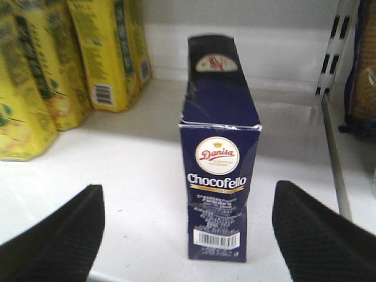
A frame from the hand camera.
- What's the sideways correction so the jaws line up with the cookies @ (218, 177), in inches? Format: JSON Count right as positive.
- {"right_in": 0.7}
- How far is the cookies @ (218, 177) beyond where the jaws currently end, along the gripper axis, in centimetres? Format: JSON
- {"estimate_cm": 4.4}
